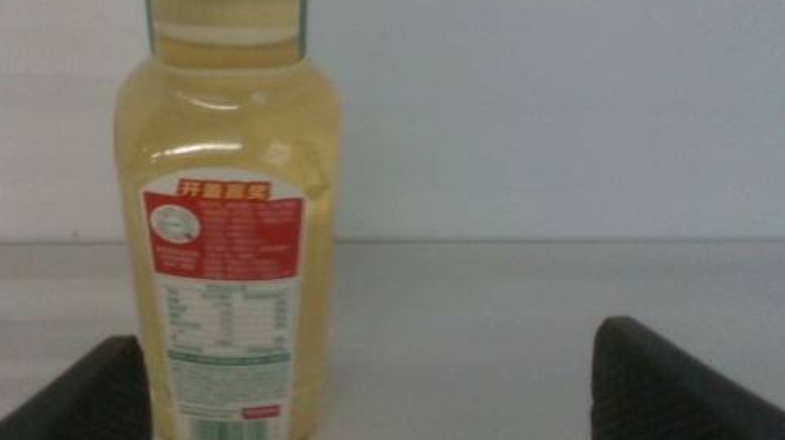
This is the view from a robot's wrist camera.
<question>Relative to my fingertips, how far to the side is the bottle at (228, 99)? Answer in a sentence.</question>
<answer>The side offset from the fingertips to the bottle at (228, 99) works out to 3.5 cm left.</answer>
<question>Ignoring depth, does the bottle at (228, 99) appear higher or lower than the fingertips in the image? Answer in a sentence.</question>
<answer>In the image, the bottle at (228, 99) appears higher than the fingertips.</answer>
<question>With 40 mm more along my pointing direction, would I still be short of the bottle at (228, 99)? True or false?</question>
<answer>True.</answer>
